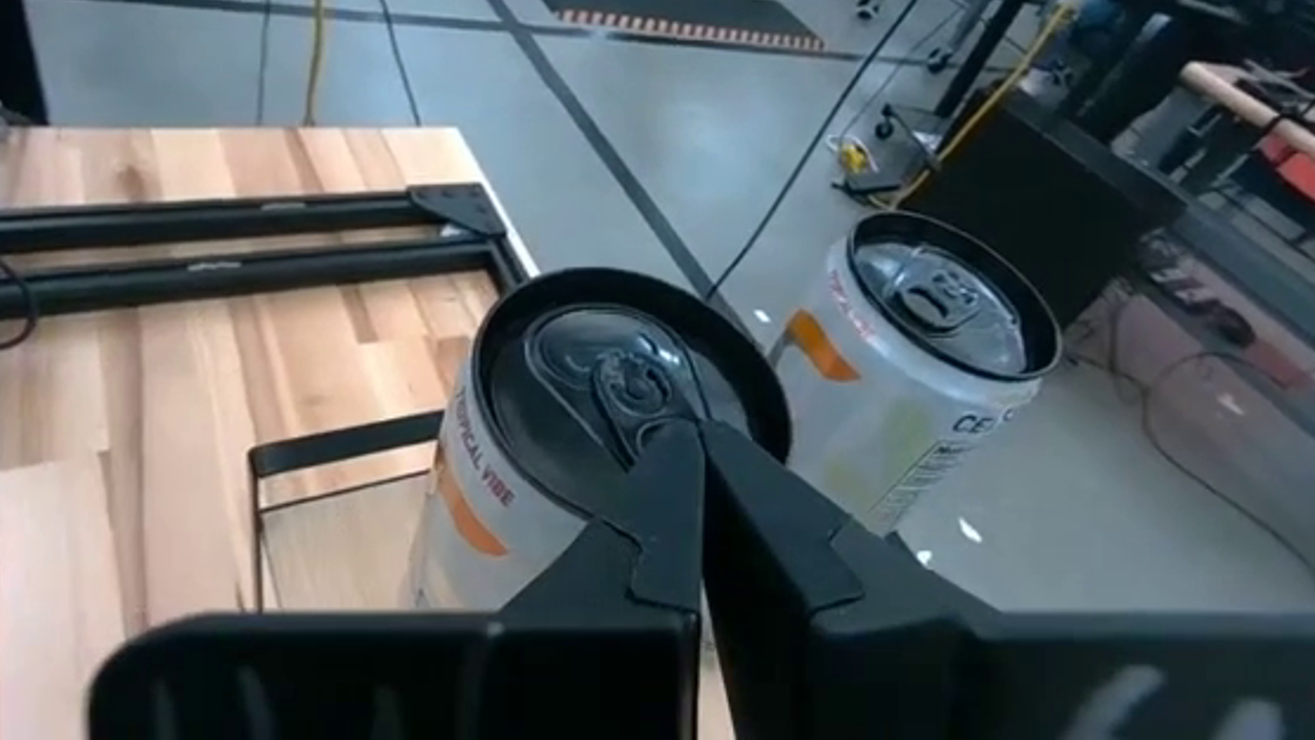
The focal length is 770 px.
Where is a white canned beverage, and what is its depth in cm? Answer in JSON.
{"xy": [914, 353], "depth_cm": 16.1}
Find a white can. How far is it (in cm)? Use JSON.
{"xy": [594, 329], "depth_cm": 13.6}
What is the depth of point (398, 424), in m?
0.25
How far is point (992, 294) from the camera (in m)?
0.18
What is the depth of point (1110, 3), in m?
2.46
